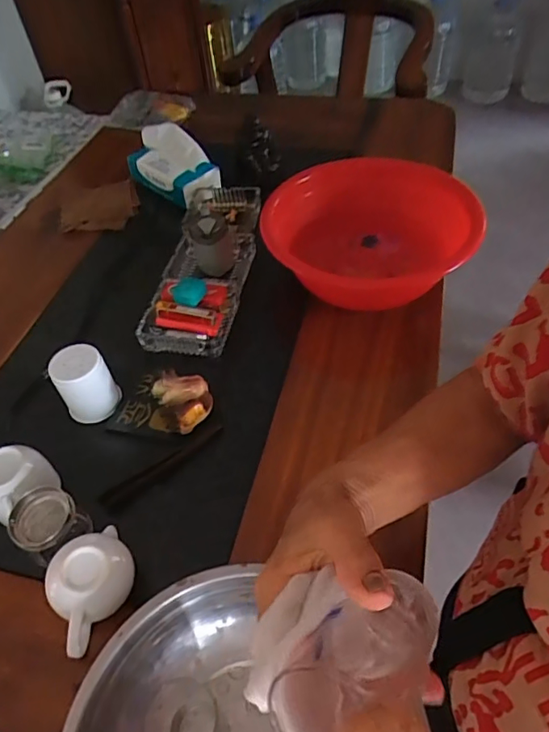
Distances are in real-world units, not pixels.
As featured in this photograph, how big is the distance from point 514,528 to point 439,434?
13.4 centimetres

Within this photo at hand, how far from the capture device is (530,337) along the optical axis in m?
0.335

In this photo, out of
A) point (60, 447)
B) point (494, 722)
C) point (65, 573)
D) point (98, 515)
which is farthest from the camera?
point (60, 447)

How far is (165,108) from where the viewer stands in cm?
108.3

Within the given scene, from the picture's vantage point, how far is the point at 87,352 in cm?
62.7

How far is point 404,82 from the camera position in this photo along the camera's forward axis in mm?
1314

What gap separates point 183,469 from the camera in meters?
0.592

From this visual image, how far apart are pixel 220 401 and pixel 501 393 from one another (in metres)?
0.363

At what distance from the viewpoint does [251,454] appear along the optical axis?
61.1cm

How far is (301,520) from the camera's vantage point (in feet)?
0.962

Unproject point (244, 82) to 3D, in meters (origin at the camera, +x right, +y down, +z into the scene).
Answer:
(-0.088, -0.824, 1.509)

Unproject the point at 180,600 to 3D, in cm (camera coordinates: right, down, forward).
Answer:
(-8.0, 20.0, 44.1)

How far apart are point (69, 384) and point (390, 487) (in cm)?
42.2

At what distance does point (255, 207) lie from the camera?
35.08 inches

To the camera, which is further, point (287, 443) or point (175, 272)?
point (175, 272)

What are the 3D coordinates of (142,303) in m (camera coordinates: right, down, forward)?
(-0.215, -0.102, 0.844)

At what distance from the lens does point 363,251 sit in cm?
79.4

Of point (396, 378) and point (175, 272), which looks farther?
point (175, 272)

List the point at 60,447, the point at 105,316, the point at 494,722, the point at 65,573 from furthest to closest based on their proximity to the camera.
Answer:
1. the point at 105,316
2. the point at 60,447
3. the point at 65,573
4. the point at 494,722

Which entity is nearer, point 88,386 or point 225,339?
point 88,386

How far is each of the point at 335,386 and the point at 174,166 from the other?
1.693ft

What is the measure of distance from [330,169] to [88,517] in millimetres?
617

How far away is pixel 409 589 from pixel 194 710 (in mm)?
281
